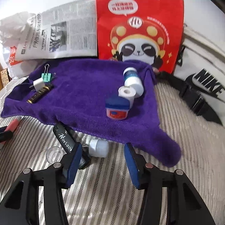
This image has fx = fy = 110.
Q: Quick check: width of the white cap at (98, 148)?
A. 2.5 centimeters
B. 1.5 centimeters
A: A
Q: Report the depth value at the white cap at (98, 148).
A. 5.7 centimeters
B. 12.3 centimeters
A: B
